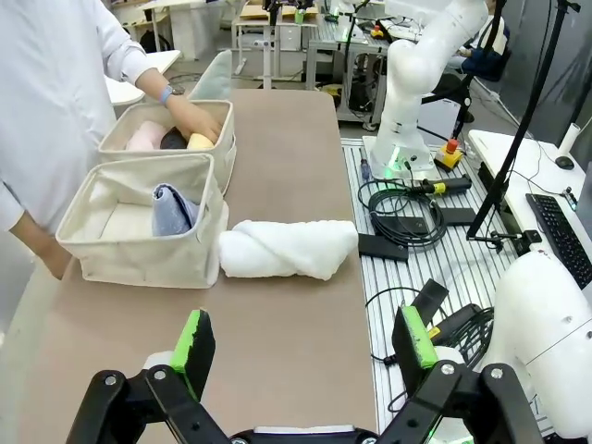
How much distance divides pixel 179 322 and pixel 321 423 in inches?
11.07

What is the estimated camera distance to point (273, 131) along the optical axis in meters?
0.922

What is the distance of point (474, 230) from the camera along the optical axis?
74.8 cm

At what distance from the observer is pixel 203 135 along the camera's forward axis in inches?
28.85

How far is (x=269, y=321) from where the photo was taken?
53.8 centimetres

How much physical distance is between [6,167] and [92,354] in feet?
1.329

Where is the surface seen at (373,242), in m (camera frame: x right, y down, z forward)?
(0.199, 0.044, 0.835)

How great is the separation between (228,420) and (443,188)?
86.7 cm

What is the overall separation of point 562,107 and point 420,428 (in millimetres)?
3235

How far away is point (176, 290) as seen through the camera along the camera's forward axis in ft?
1.860

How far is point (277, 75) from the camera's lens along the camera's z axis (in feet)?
11.369

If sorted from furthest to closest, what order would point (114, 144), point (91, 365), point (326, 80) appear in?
point (326, 80) → point (114, 144) → point (91, 365)

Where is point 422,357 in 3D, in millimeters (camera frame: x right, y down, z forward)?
(43, 45, 102)

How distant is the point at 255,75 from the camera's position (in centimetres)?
370.6

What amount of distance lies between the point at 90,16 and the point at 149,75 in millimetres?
223

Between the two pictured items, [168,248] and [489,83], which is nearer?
[168,248]

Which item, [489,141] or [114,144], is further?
[489,141]

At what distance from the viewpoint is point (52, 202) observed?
0.608 m

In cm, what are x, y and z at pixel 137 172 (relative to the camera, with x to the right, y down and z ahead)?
(-32.6, -11.0, 63.7)

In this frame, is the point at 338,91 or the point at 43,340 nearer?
the point at 43,340

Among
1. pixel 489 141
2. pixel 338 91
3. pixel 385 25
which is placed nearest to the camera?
pixel 489 141

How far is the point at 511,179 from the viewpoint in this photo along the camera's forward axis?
959mm

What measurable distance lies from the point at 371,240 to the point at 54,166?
2.545 feet
